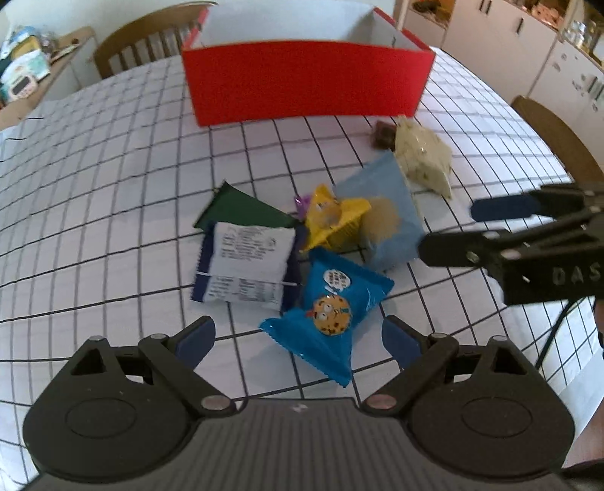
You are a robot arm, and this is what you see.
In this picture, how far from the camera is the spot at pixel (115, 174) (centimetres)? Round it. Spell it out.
twenty-seven centimetres
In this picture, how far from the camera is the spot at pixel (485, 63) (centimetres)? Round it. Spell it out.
one hundred forty-nine centimetres
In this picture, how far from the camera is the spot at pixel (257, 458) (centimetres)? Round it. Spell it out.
four centimetres
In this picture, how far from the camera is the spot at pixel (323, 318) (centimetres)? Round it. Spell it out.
seventeen centimetres
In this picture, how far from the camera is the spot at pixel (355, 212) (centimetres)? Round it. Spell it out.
twenty centimetres
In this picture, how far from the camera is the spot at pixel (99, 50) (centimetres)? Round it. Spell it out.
forty-nine centimetres
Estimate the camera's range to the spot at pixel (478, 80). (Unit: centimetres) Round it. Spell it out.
forty-four centimetres
